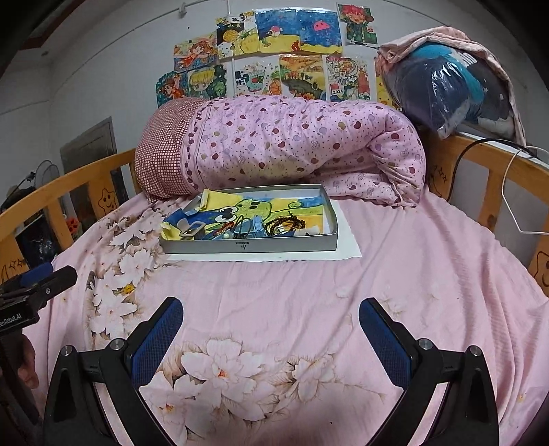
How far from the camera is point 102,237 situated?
443mm

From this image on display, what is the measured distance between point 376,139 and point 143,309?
1.975 ft

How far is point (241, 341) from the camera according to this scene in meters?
0.224

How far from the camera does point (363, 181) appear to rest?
0.507 m

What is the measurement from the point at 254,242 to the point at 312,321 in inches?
6.83

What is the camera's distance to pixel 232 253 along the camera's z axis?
37.9 centimetres

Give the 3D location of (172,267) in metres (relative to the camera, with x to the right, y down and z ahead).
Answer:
(-0.178, 0.052, 0.352)

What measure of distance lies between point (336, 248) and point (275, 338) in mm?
202

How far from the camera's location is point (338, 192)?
538 millimetres

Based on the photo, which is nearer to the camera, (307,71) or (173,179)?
(173,179)

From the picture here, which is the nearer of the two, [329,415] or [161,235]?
[329,415]

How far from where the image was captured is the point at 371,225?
403mm

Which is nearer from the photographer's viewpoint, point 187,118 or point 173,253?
point 173,253

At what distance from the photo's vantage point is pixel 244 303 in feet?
0.904

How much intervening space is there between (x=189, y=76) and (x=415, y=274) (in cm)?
146.3

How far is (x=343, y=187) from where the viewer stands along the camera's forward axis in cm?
53.7

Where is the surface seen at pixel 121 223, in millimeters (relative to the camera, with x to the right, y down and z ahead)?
(-440, -46, 508)
